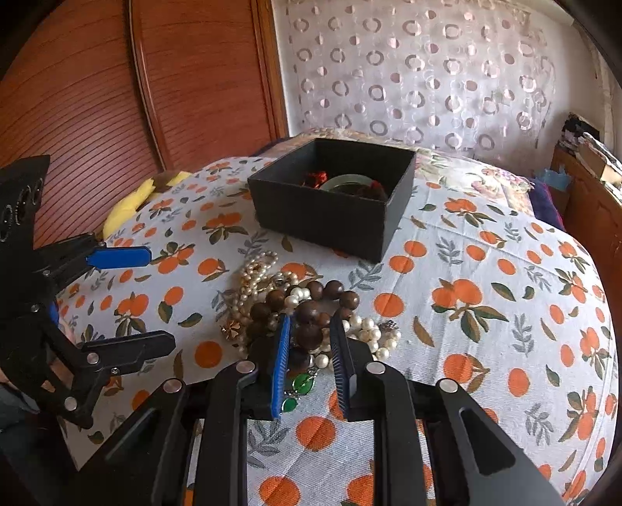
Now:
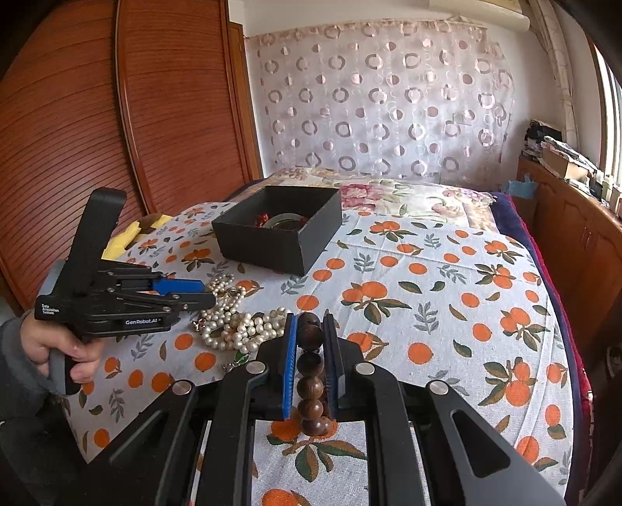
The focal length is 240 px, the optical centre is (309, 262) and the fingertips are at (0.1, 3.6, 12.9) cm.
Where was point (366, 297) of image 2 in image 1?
[460, 302]
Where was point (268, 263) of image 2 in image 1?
[327, 240]
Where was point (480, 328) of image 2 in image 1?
[565, 350]
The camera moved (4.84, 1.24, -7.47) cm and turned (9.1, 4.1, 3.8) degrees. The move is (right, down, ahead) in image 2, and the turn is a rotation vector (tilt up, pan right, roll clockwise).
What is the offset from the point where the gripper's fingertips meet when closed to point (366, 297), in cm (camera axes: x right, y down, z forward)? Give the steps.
Same point in image 1: (460, 302)
Lens distortion: too large to triangulate
Depth by eye ≈ 22.8 cm
Right of the camera ≈ 5.6 cm
Down from the camera ≈ 3.4 cm
From the fingertips = (right, down, depth) − fingertips = (5.6, 3.4, 22.8) − (0.1, 3.6, 12.9) = (5.5, -0.2, 9.9) cm
Between the fingers? no
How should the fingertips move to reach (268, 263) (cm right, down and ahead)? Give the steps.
Same point in image 1: (327, 240)
Lens distortion: small
Corrected for the turn = (327, 240) rotated by (-9.1, -4.1, -3.8) degrees = (310, 278)
Shift in x = 310 − 268 = 42 px
Pixels from centre = 310 − 309 = 1 px
Depth = (focal length × move right − pixels from centre × move ahead) / shift = (240 × 4.84 − 1 × (-7.47)) / 42 = (1161.6 − (-7.47)) / 42 = 1169.07 / 42 = 27.8 cm
Right of the camera = (x − centre x) × depth / focal length = (268 − 309) × 27.8 / 240 = -4.7 cm
Down from the camera = (y − centre y) × depth / focal length = (263 − 262) × 27.8 / 240 = 0.1 cm
From the fingertips = (right, down, depth) − fingertips = (-4.7, 0.1, 27.8) − (0.1, 3.6, 12.9) = (-4.8, -3.5, 14.9) cm
Between the fingers? no
